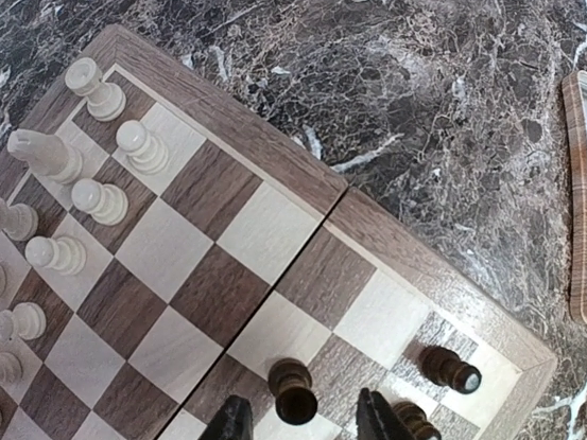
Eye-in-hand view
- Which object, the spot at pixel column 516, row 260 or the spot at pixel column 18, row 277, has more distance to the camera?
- The spot at pixel column 516, row 260 is the farther one.
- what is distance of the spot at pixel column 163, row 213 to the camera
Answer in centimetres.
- That's 13.8 centimetres.
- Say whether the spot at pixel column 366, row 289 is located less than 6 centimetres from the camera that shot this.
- nope
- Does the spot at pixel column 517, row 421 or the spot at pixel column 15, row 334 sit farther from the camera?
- That would be the spot at pixel column 517, row 421.
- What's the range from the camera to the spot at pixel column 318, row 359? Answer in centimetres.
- 13.4 centimetres, roughly.
